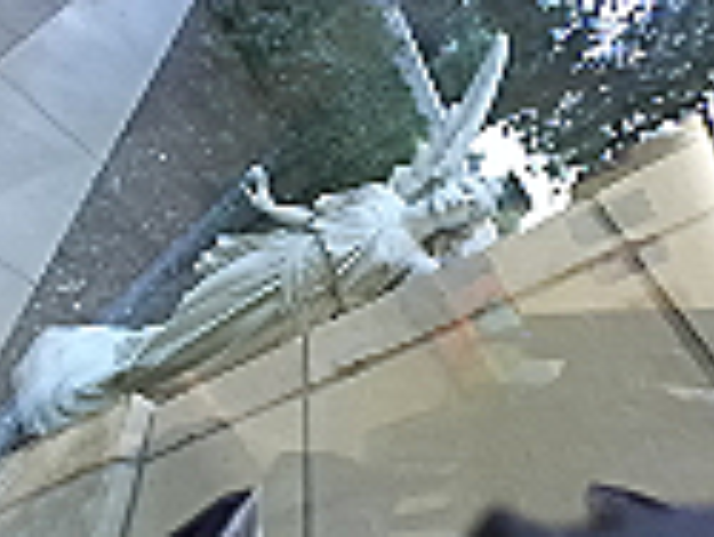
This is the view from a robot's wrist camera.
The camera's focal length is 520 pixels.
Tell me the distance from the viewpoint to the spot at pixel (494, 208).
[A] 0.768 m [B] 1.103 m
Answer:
[B] 1.103 m
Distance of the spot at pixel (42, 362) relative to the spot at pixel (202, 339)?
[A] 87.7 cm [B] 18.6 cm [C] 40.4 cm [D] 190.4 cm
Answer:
[C] 40.4 cm
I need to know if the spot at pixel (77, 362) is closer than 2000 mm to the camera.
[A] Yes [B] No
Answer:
[A] Yes
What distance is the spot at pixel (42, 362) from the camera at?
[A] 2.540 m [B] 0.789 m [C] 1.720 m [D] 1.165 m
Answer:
[D] 1.165 m
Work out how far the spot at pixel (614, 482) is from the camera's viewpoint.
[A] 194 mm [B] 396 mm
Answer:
[B] 396 mm
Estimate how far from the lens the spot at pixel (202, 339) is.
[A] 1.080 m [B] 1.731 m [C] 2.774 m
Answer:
[A] 1.080 m
